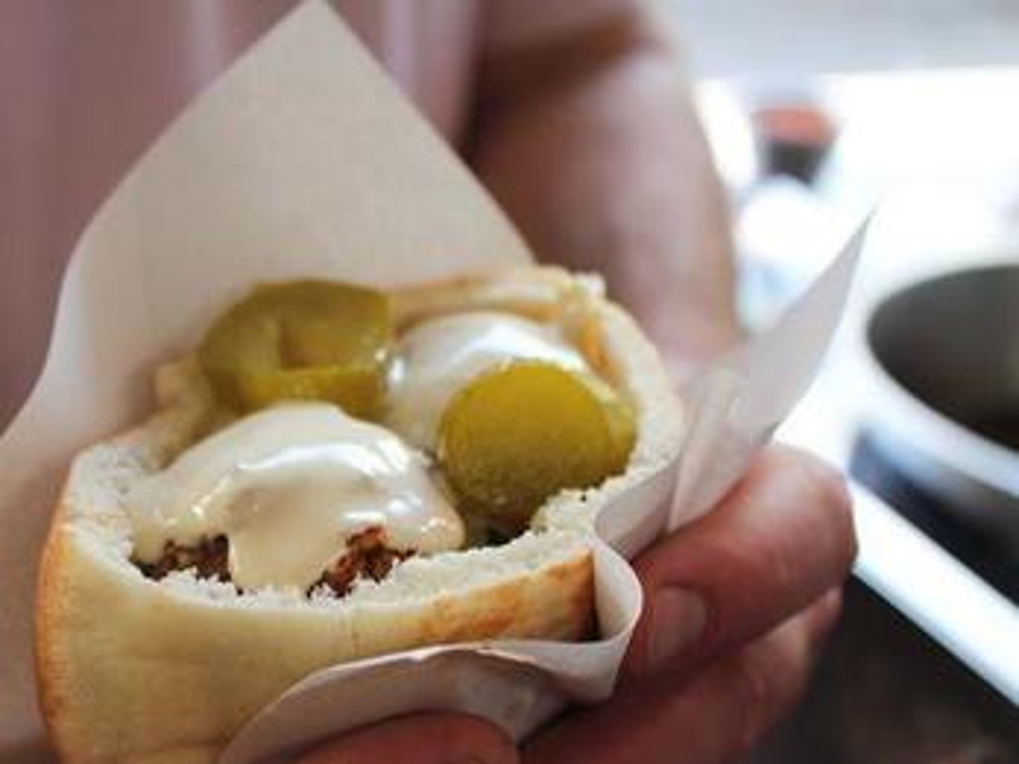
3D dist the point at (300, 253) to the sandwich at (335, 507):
8.7 cm
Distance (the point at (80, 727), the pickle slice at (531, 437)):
9.0 cm
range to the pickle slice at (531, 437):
39.2 cm
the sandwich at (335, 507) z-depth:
37.9 cm
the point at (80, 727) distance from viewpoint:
37.9 cm
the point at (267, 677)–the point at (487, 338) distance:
8.9 cm
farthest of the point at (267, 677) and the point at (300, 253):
the point at (300, 253)
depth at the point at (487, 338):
42.5 cm
